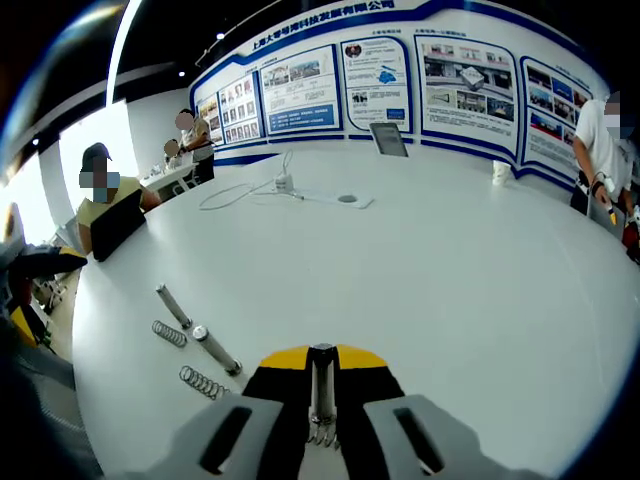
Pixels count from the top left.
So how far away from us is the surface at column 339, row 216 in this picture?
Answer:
36.5cm
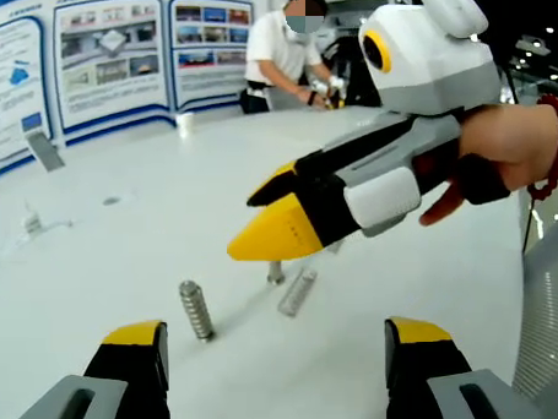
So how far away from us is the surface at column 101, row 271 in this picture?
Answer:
24.9cm
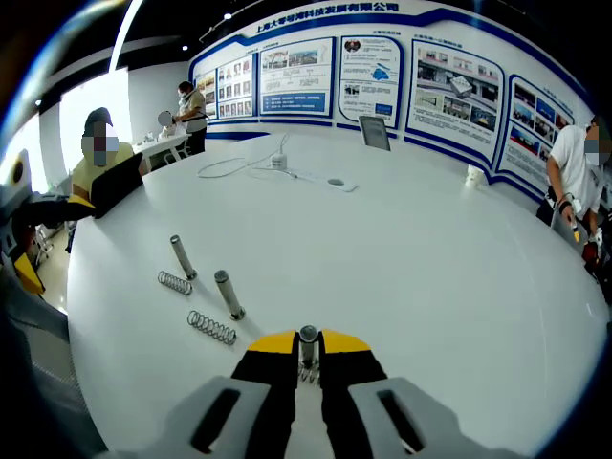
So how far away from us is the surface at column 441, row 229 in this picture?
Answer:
32.2cm
